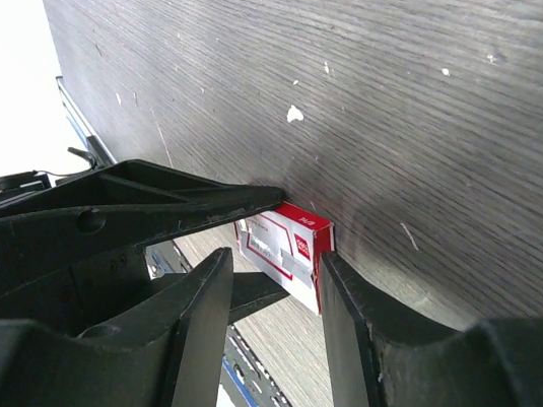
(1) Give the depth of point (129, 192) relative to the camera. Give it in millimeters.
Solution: Depth: 176 mm.
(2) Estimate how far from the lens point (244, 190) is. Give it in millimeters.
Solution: Close to 177 mm.
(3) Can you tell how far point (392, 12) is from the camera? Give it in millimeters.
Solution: 106 mm.
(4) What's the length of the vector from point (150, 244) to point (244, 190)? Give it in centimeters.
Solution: Roughly 4.7 cm.
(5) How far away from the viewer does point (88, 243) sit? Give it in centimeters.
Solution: The camera is 13.9 cm from point (88, 243).
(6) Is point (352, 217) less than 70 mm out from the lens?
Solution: No
